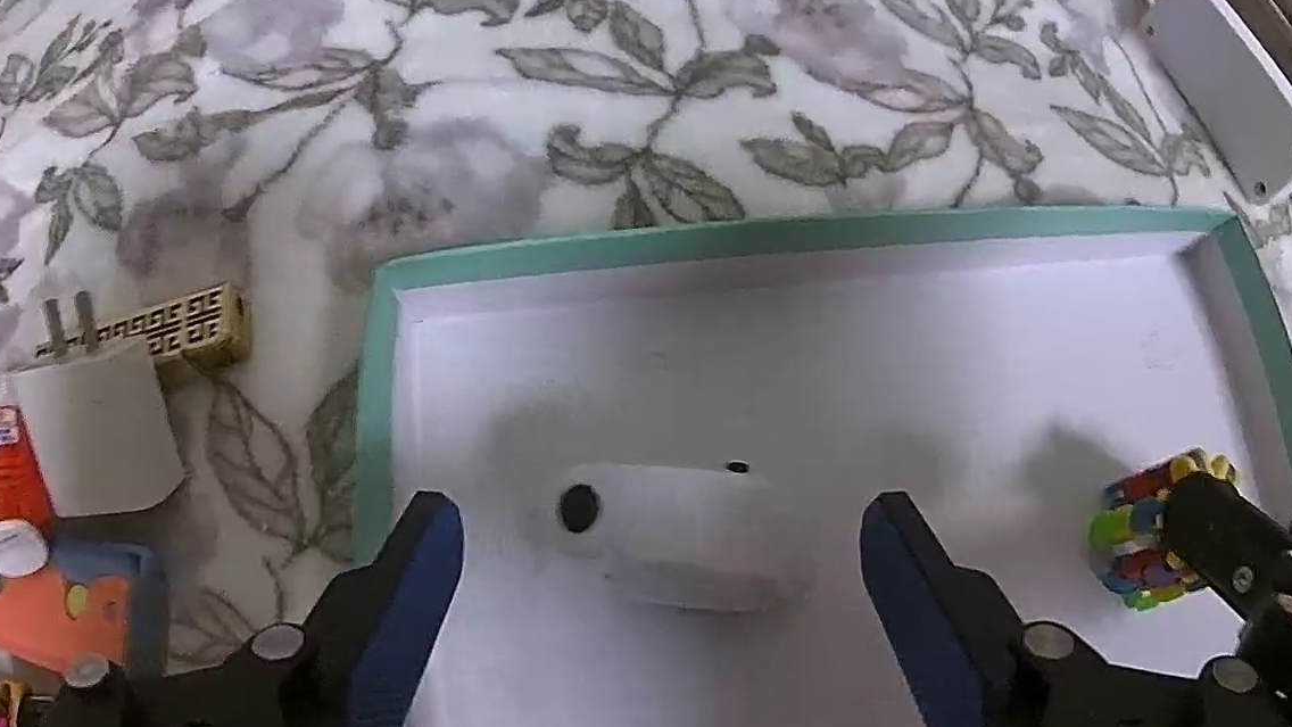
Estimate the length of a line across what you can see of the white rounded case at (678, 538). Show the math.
Real span ≈ 4.9 cm
Endpoints: (556, 534), (804, 544)
Span in the image = √((804 − 556)² + (544 − 534)²) = 248 px
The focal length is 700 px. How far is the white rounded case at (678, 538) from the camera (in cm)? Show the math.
Distance = focal length × real span ÷ span in the image = 700 × 4.9 ÷ 248 = 13.8 cm
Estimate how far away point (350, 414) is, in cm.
17.6
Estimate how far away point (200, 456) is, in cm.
16.6
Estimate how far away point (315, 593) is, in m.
0.16
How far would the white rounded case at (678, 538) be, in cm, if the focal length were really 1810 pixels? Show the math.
Distance = focal length × real span ÷ span in the image = 1810 × 4.9 ÷ 248 = 35.8 cm
